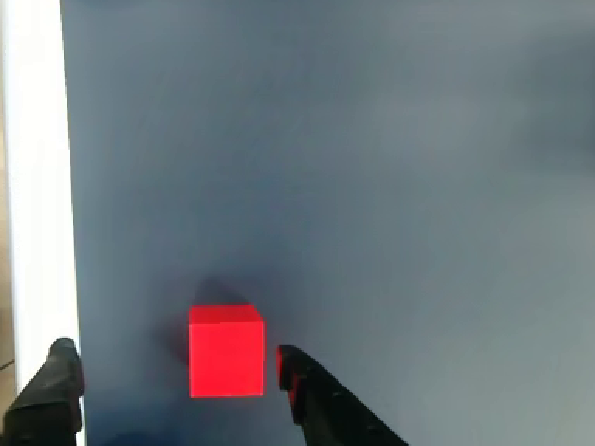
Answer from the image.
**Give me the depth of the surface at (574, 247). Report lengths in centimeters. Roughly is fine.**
24 centimeters

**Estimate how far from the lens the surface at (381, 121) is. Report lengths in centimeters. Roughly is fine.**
21 centimeters

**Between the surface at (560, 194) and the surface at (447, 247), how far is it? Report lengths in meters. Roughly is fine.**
0.07 meters

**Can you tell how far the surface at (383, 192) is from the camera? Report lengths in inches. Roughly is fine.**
8 inches

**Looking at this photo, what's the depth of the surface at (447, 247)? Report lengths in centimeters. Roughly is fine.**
22 centimeters

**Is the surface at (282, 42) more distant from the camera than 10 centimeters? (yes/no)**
yes

